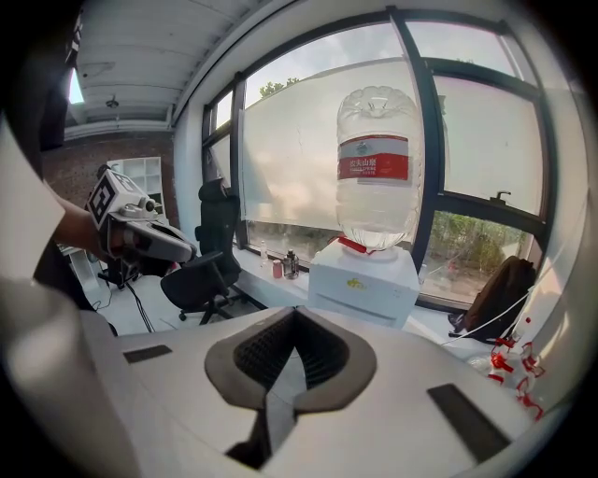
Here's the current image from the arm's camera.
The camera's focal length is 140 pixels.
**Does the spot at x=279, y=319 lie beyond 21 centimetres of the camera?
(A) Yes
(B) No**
B

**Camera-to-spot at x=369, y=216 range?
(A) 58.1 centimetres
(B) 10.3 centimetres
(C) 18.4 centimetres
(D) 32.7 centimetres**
D

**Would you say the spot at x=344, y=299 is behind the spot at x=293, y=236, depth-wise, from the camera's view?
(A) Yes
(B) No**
B

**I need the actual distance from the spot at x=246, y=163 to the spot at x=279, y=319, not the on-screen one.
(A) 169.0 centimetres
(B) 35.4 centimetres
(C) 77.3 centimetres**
A

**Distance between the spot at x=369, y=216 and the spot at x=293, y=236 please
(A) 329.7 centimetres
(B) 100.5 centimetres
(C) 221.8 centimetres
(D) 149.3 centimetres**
B

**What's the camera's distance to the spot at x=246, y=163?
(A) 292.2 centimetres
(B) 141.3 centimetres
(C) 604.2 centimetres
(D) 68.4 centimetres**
B

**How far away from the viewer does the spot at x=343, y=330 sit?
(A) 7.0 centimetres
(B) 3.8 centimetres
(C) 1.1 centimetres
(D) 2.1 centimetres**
A

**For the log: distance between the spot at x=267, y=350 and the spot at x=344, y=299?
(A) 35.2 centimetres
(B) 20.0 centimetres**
A

